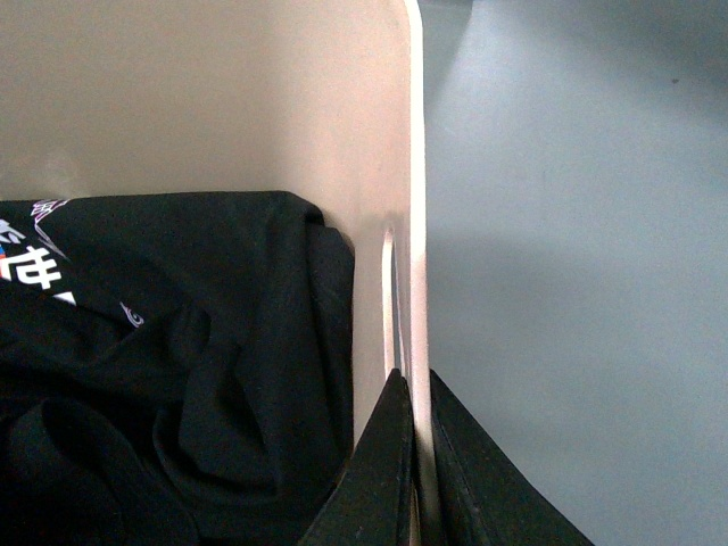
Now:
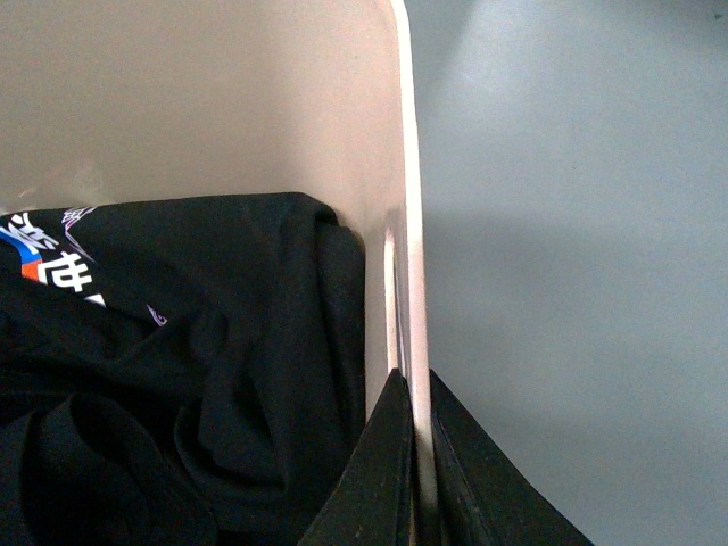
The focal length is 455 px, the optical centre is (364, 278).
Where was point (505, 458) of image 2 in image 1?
on the gripper
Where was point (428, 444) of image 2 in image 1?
on the gripper
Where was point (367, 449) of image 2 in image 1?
on the gripper
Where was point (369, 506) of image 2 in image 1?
on the gripper
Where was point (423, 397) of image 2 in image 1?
on the gripper
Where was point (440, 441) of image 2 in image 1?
on the gripper
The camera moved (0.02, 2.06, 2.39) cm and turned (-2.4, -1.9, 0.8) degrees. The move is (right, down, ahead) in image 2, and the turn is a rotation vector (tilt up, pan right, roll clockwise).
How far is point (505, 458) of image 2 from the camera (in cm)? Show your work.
Same point in image 1: it moves with the camera, so can't triangulate
Estimated depth ≈ 7.1 cm
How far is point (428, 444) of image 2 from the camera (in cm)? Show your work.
Same point in image 1: it moves with the camera, so can't triangulate
Estimated depth ≈ 7.9 cm
